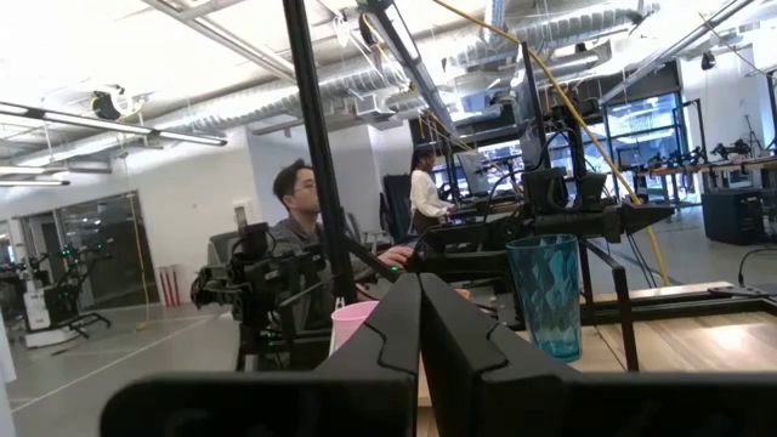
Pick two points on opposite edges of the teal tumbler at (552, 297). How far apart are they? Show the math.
Real size ≈ 7.6 cm
Opposite edges: (517, 299), (579, 297)
Size in pixels = √((579 - 517)² + (299 - 297)²) = 62 px
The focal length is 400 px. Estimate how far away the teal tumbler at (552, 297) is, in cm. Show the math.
Depth = focal length × real size / size in pixels = 400 × 7.6 / 62 = 49.0 cm
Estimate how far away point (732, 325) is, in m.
0.614
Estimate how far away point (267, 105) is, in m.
4.461
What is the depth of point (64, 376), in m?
3.376
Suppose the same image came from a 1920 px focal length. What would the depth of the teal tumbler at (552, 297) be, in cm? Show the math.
Depth = focal length × real size / size in pixels = 1920 × 7.6 / 62 = 235.4 cm
